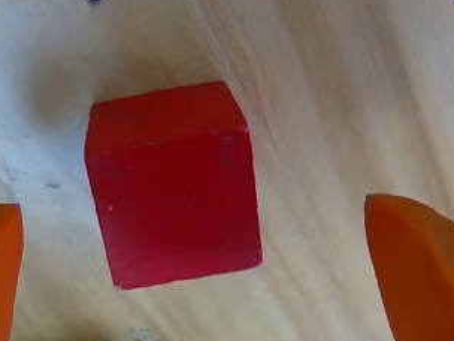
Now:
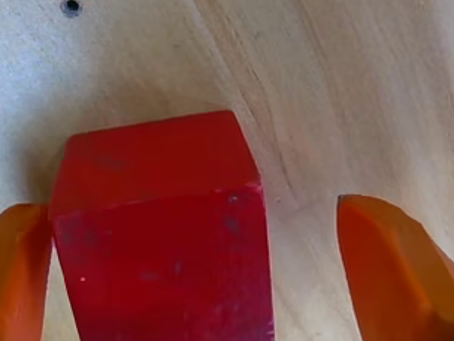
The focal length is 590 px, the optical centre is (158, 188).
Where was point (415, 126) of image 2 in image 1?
[373, 91]
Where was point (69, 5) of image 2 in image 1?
out of view
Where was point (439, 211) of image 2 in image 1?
[397, 163]
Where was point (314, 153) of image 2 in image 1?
[291, 115]
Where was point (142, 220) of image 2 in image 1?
[157, 157]
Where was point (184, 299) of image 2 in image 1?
[190, 221]
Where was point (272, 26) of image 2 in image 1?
[255, 10]
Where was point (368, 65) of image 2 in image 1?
[332, 41]
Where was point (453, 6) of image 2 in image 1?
out of view
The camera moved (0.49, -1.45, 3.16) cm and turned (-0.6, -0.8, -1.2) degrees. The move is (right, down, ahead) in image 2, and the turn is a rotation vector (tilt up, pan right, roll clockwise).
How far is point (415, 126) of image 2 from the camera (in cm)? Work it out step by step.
Match in image 1: (373, 91)
Lens distortion: small
With the camera's turn undone = (373, 91) rotated by (0.6, 0.8, 1.2) degrees = (385, 89)
Parallax in y = 89 - 126 = -37 px
Pixels from centre = 89 - 188 = -99 px
Depth = (focal length * move down - pixels from centre * move ahead) / parallax = (590 * (-1.45) - (-99) * 3.16) / (-37) = (-855.5 - (-312.84)) / (-37) = -542.66 / (-37) = 14.7 cm
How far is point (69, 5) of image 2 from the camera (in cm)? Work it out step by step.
Match in image 1: out of view, so can't triangulate
Estimated depth ≈ 12.8 cm
